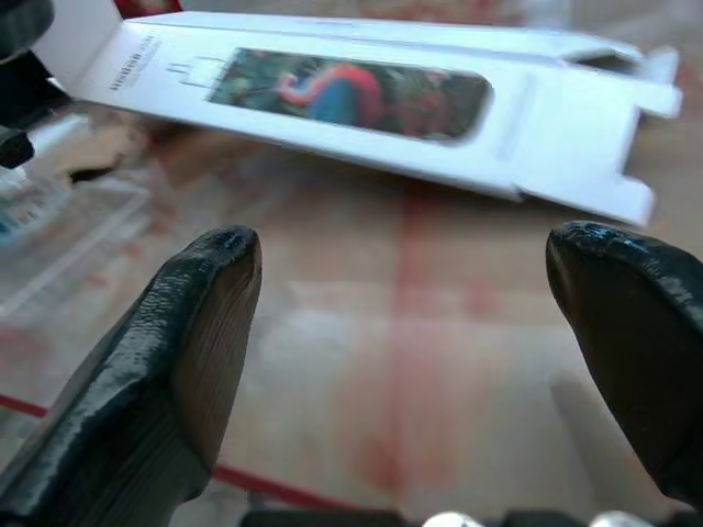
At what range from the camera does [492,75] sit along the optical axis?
155 mm

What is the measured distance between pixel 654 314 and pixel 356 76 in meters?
0.141

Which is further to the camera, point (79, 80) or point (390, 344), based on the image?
point (79, 80)

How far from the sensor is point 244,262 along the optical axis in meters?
0.087

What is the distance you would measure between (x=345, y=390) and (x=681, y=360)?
84 mm

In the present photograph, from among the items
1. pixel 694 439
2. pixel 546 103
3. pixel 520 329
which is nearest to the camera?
pixel 694 439

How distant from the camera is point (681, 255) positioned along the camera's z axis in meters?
0.069

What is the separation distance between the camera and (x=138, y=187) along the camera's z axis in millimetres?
295

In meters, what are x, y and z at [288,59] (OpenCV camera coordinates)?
(-0.026, -0.085, 0.192)

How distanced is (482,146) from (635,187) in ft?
0.157

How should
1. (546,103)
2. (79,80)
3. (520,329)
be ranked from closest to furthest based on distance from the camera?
(520,329) → (546,103) → (79,80)

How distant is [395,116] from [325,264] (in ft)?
0.197

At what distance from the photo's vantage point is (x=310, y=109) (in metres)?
0.175

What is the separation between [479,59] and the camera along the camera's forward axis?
160 mm

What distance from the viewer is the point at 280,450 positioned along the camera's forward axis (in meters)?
0.119

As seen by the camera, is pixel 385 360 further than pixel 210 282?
Yes

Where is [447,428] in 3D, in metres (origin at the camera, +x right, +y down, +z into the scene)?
(0.025, 0.042, 0.109)

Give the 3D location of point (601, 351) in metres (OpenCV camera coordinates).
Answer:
(0.048, 0.018, 0.084)

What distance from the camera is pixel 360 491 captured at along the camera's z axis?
0.345ft

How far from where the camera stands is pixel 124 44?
243mm

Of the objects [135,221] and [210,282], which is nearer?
[210,282]

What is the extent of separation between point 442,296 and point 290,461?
65mm

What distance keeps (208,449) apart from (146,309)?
25 millimetres
